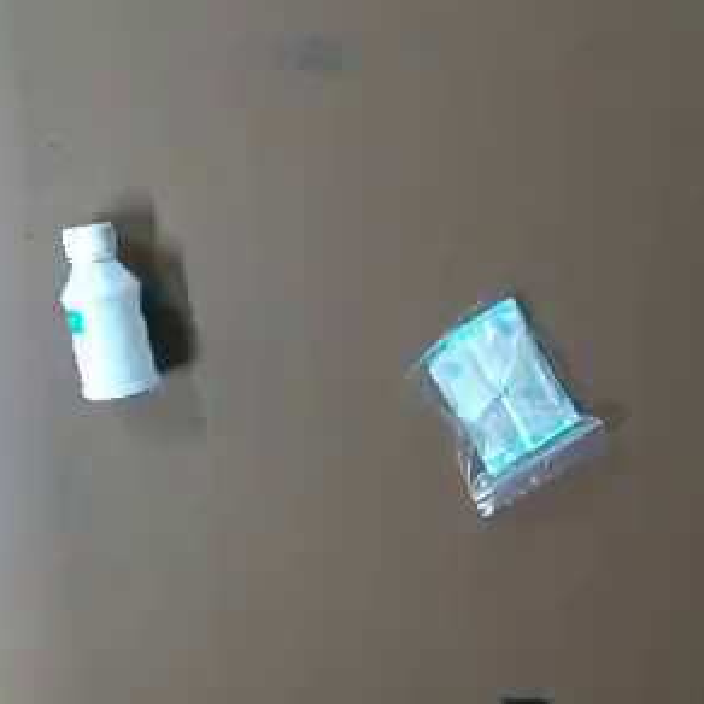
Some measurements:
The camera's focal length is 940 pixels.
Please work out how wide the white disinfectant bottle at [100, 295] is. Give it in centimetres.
I'd put it at 4.1 centimetres.

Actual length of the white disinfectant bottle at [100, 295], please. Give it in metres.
0.100 metres end to end.

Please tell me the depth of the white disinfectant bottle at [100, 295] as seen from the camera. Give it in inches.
20.8 inches from the camera.

